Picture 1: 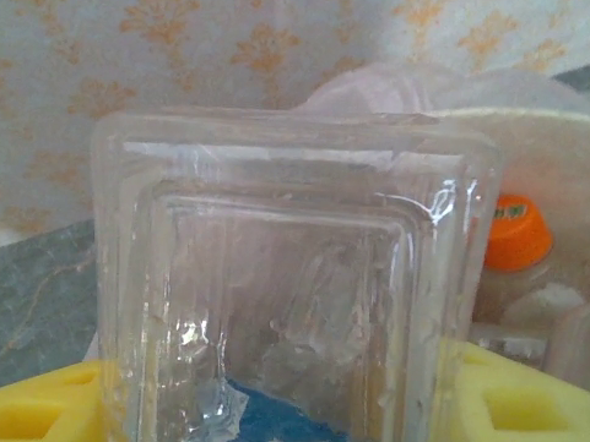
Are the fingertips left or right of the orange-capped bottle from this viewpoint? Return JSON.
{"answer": "left"}
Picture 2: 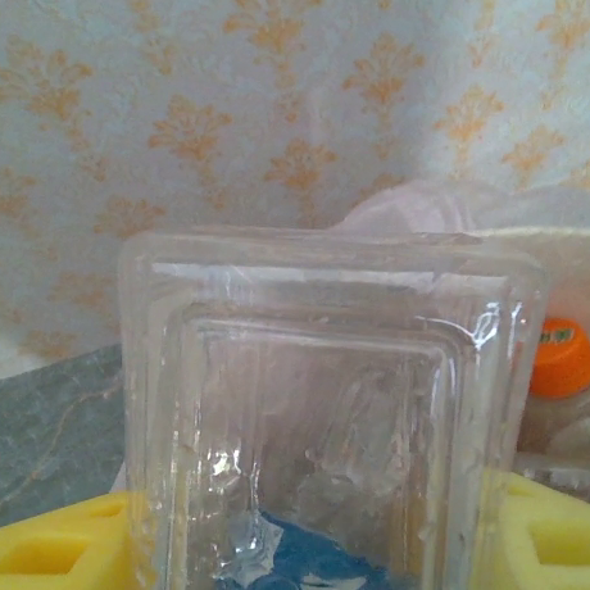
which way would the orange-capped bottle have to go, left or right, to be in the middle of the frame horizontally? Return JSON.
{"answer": "left"}
